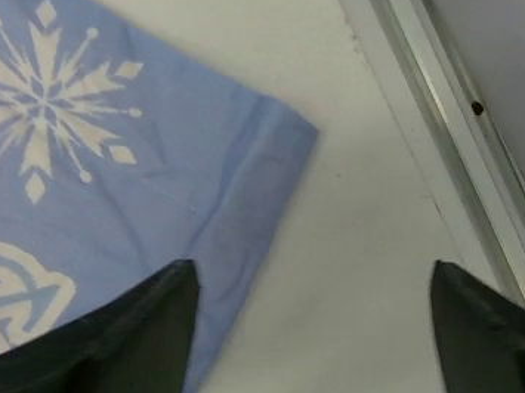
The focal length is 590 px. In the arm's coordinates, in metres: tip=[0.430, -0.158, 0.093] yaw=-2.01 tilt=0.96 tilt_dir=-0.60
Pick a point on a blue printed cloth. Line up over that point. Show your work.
Blue printed cloth: pixel (39, 152)
Where the gripper would land: (270, 261)
Gap right in the picture ≈ -0.087 m
Gap up in the picture ≈ 0.042 m
Picture right, in the arm's axes = (cos(yaw), sin(yaw)) = (cos(-2.01), sin(-2.01)) = (-0.425, -0.905)
Picture up, in the arm's axes = (-sin(yaw), cos(yaw)) = (0.905, -0.425)
Move = gap right · picture right + gap up · picture up = -0.087 · (-0.425, -0.905) + 0.042 · (0.905, -0.425) = (0.075, 0.061) m
New position = tip + move = (0.430, -0.158) + (0.075, 0.061) = (0.505, -0.097) m
Length of the move = √(0.075² + 0.061²) = 0.097 m
Lined up already (within 0.02 m)? 0.097 ≥ 0.02, so no
